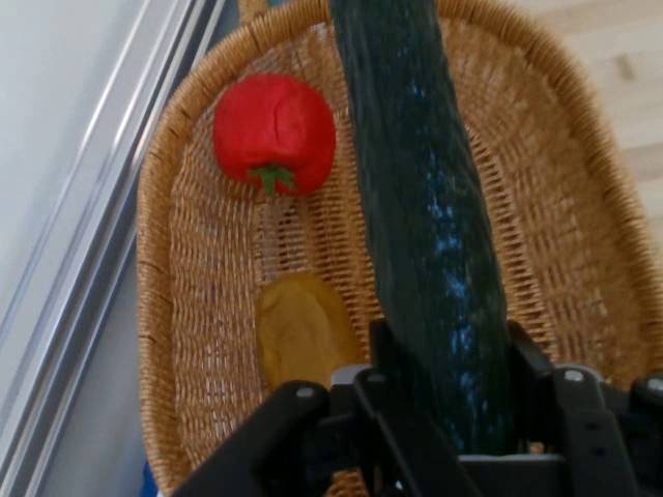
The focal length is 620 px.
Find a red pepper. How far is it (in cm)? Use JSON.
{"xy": [272, 133], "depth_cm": 36.2}
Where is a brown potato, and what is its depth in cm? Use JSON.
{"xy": [300, 331], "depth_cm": 31.9}
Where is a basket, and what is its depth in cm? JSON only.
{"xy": [166, 268], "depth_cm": 35.9}
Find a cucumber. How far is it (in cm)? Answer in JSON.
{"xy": [425, 217], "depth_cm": 15.5}
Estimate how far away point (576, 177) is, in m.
0.335
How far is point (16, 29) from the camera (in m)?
0.486
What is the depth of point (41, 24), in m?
0.503
